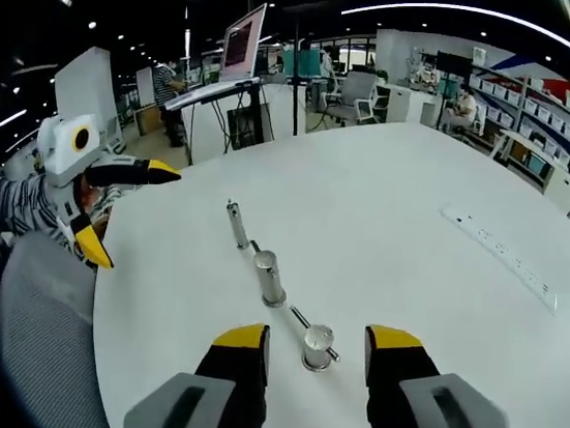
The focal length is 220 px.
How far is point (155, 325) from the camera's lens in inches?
7.59

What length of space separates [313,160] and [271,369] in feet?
1.368

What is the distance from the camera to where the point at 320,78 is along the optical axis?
4.920 feet

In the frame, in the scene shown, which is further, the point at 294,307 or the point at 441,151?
the point at 441,151

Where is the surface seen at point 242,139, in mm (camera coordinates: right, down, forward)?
(-510, -883, 2462)

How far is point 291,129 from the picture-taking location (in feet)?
6.816

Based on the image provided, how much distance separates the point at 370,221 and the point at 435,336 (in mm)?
187

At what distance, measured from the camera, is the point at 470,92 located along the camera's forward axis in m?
2.315

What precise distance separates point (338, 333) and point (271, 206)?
219 millimetres

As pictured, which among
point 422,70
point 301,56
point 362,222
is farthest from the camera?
point 422,70

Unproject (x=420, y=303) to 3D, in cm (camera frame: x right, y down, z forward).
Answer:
(14.8, 9.7, 19.3)

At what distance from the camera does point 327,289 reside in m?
0.223

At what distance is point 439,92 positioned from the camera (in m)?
2.555

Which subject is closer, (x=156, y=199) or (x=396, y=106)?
(x=156, y=199)

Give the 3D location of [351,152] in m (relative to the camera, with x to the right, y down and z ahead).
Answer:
(0.159, -0.152, 0.506)

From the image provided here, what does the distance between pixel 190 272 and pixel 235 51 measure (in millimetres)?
704

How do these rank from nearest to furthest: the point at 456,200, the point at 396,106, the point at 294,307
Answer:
the point at 294,307 < the point at 456,200 < the point at 396,106

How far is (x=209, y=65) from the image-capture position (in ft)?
12.273

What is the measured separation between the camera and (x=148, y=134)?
13.427 ft

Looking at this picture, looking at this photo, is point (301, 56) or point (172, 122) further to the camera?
point (172, 122)

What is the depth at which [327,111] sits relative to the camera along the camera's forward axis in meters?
2.404

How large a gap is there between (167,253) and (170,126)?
341.2cm

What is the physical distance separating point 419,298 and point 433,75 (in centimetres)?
451.9
